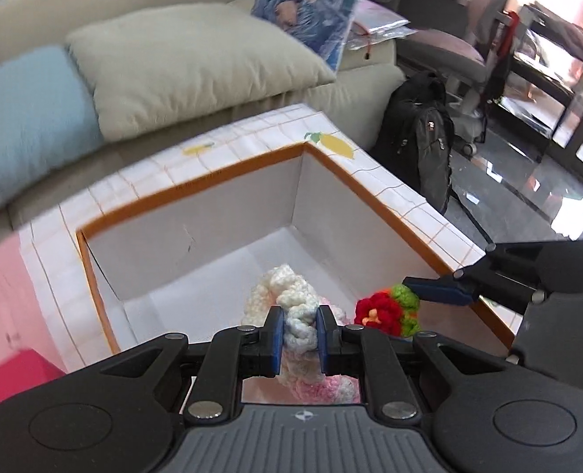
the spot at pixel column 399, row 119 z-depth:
77.4 centimeters
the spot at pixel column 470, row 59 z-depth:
106.0 centimeters
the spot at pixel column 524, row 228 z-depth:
105.8 centimeters
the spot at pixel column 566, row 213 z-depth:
119.0 centimeters
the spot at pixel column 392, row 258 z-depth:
25.9 centimeters
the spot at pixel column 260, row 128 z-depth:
49.7 centimeters
